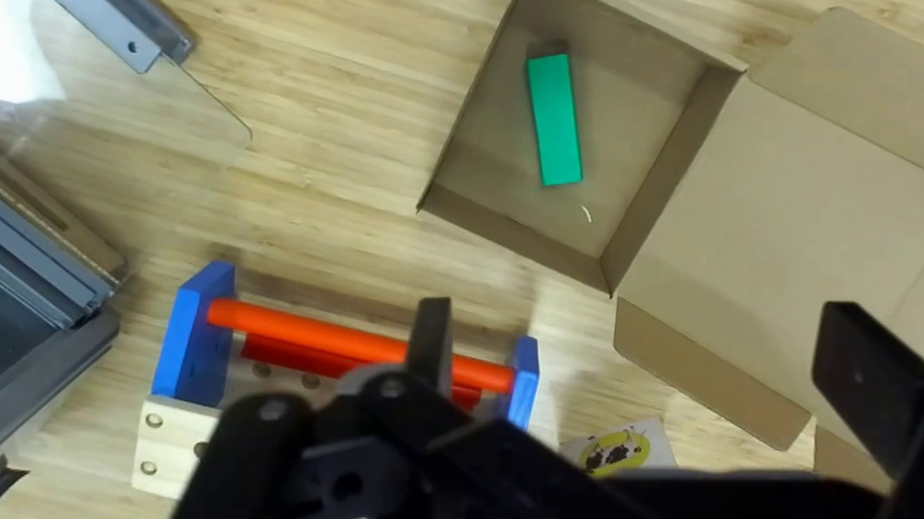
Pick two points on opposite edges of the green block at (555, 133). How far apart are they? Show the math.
Physical span ≈ 9.0 cm
Edges: (547, 56), (561, 183)
Span in pixels = √((561 - 547)² + (183 - 56)²) = 128 px
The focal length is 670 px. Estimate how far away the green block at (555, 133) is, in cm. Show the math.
Distance from the camera = focal length · physical span / span in pixels = 670 · 9.0 / 128 = 47.1 cm
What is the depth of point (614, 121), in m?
0.489
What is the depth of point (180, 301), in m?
0.444
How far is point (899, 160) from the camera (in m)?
0.391
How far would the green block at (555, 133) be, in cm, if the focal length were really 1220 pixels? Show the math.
Distance from the camera = focal length · physical span / span in pixels = 1220 · 9.0 / 128 = 85.8 cm
